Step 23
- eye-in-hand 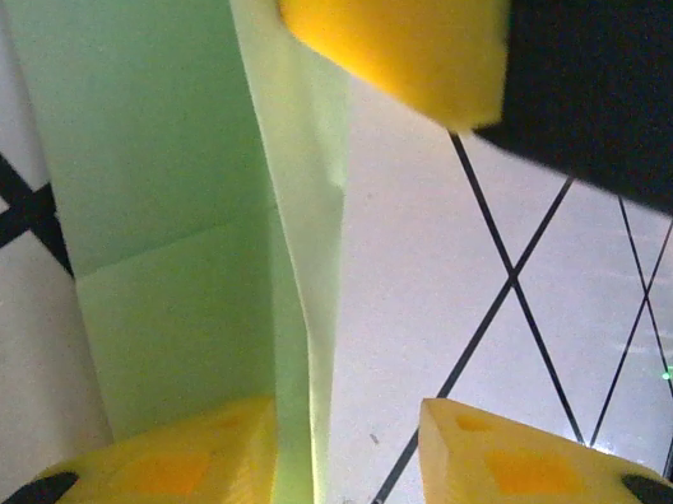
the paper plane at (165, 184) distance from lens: 8.6 cm
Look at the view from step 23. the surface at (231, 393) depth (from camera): 9.5 cm
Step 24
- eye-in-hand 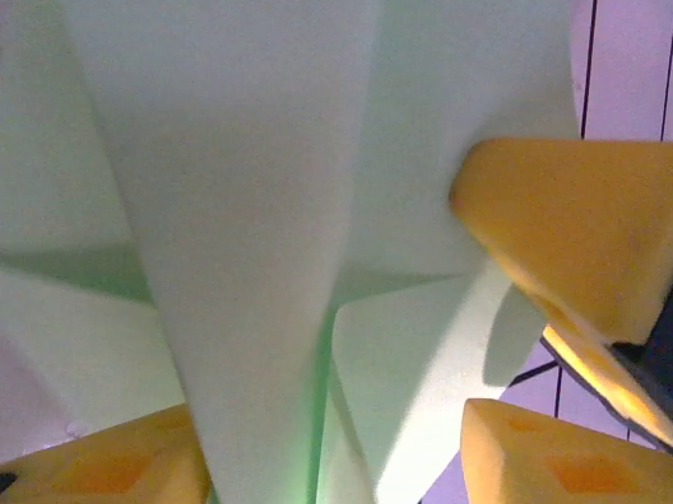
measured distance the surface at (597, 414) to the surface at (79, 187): 28.3 cm
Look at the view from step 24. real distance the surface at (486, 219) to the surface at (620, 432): 28.2 cm
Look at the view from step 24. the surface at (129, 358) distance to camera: 10.8 cm
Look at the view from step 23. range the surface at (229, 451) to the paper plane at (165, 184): 4.4 cm
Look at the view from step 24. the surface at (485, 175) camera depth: 9.2 cm
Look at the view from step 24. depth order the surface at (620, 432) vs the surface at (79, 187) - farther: the surface at (620, 432)
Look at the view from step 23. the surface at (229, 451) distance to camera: 7.1 cm
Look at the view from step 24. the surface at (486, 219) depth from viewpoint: 8.9 cm
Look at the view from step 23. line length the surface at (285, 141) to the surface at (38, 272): 4.9 cm
